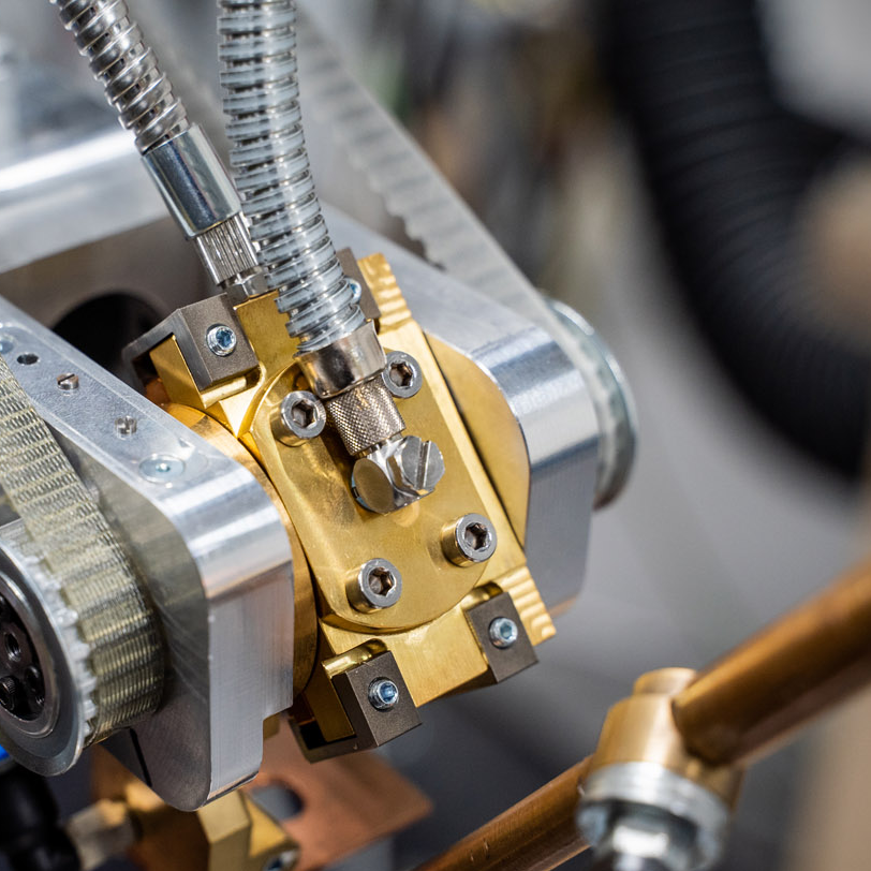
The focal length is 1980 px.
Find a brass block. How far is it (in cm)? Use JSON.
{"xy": [360, 534], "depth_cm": 39.5}
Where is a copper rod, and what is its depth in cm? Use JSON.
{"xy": [709, 725], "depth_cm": 34.8}
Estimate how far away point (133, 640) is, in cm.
37.2
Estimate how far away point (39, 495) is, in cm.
37.6
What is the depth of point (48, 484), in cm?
37.9
